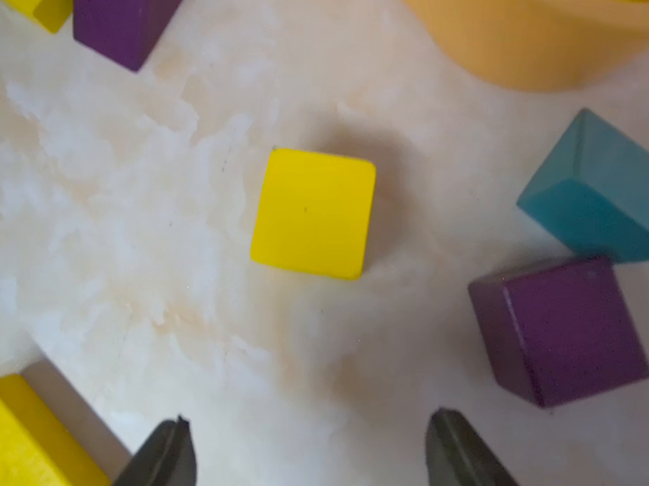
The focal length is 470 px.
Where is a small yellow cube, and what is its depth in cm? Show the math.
Position in the image: (312, 211)
Endpoints: (258, 204), (369, 222)
Apparent size = sqrt((369 - 258)**2 + (222 - 204)**2) = 112 px
Real size ~ 3.0 cm
Depth = focal length * real size / apparent size = 470 * 3.0 / 112 = 12.6 cm
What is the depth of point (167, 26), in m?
0.171
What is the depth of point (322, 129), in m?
0.161
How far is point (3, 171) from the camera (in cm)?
16.2
